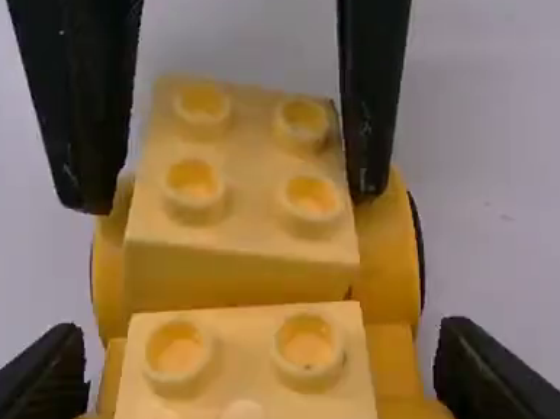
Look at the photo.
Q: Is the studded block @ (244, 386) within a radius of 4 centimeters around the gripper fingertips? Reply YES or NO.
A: YES
